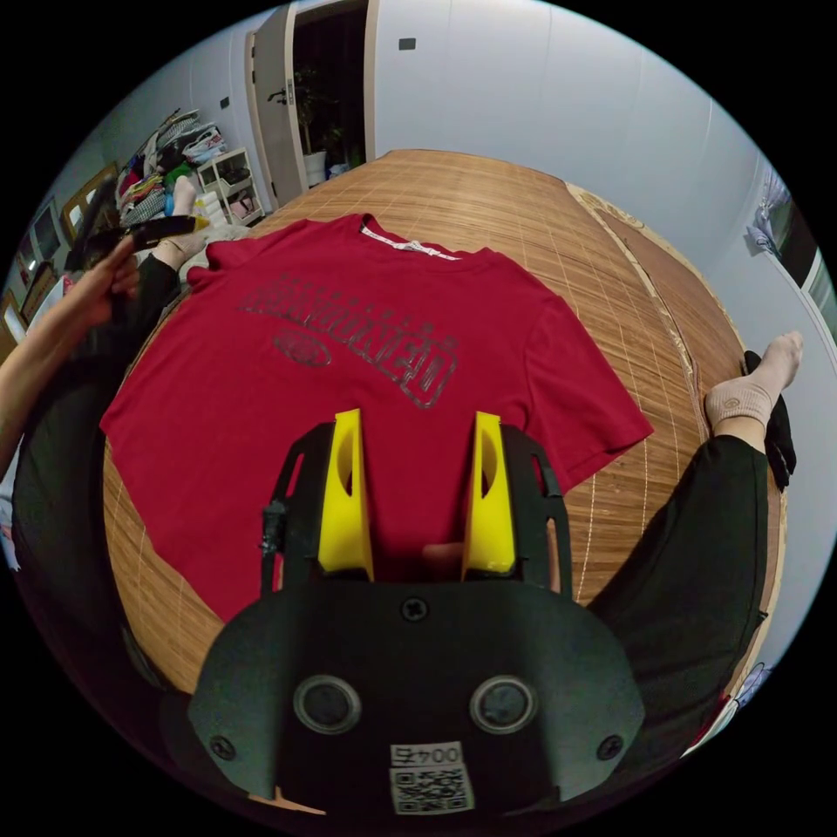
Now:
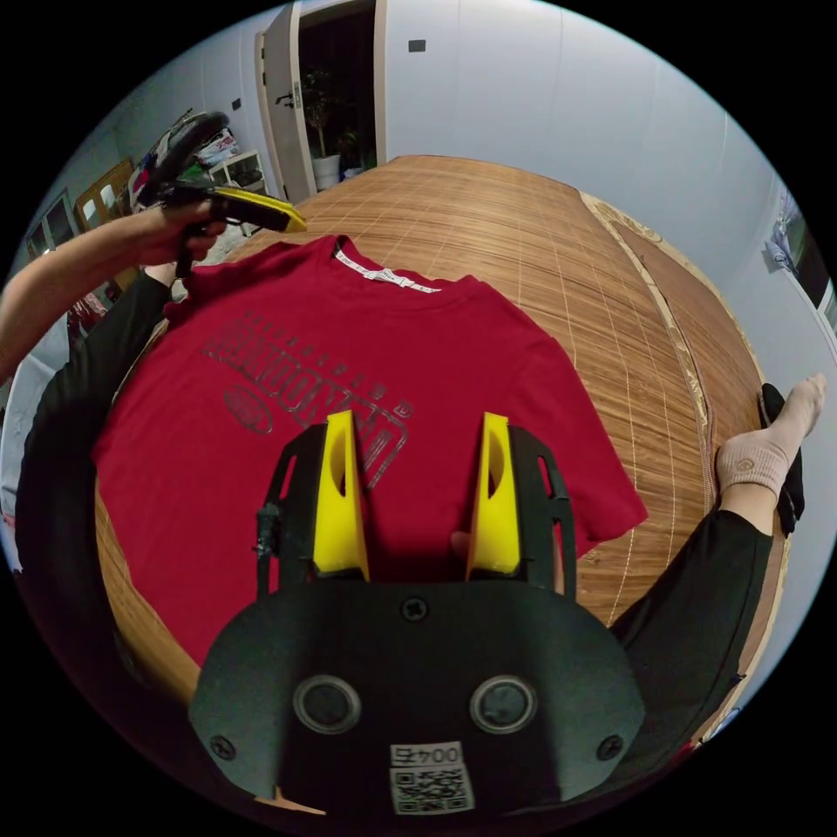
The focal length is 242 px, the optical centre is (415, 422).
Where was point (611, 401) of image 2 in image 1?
[610, 344]
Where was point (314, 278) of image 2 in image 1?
[345, 248]
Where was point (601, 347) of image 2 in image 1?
[596, 306]
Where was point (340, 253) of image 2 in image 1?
[365, 229]
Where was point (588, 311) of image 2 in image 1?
[582, 280]
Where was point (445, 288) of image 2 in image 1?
[465, 257]
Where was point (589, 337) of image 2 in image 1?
[586, 298]
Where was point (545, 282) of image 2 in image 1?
[545, 257]
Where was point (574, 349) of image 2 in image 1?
[575, 305]
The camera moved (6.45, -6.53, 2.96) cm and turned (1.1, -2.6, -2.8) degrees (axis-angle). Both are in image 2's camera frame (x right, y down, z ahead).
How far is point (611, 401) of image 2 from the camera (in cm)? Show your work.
Match in image 1: (610, 344)
Lens distortion: too large to triangulate
Estimated depth ≈ 22.5 cm
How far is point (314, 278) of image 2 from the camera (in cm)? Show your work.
Match in image 1: (345, 248)
Lens distortion: too large to triangulate
Estimated depth ≈ 29.4 cm
